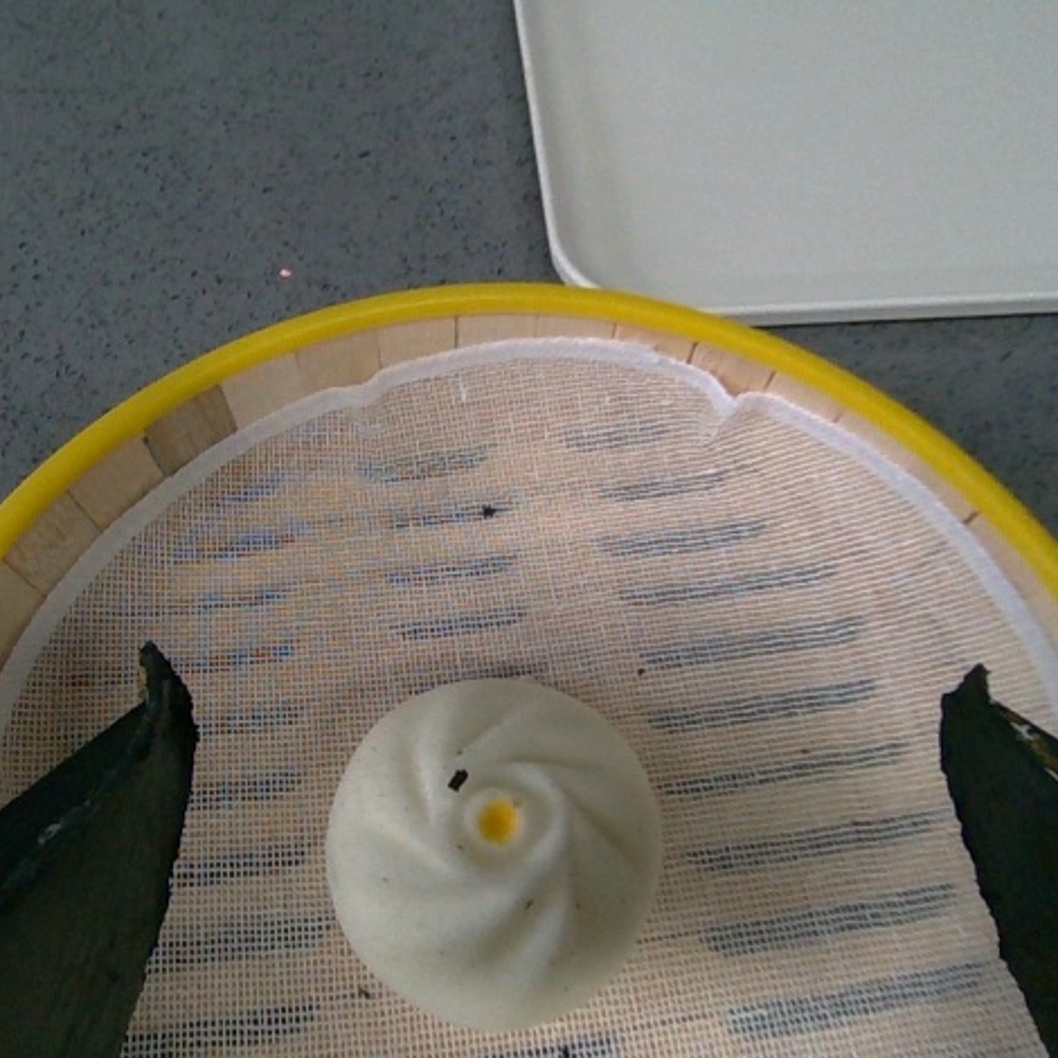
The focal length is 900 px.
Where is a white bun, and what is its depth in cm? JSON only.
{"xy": [489, 854], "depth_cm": 13.6}
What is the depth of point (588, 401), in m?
0.205
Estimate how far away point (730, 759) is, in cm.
17.9
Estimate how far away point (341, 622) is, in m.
0.192
